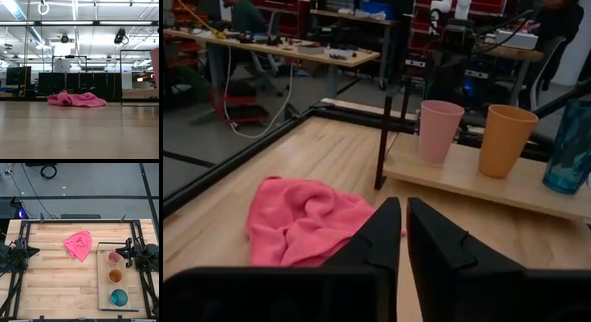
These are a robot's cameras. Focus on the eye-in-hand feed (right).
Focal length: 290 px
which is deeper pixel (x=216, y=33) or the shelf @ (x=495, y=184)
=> pixel (x=216, y=33)
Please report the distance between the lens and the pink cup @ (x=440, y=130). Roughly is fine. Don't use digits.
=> five hundred thirty-five millimetres
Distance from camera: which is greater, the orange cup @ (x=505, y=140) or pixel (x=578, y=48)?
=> pixel (x=578, y=48)
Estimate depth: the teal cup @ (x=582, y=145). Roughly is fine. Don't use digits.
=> four hundred eighty-nine millimetres
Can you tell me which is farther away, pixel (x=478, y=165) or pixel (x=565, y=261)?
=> pixel (x=478, y=165)
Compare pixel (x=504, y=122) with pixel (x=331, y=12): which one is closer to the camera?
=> pixel (x=504, y=122)
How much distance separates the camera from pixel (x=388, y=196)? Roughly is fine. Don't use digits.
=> five hundred twenty-nine millimetres
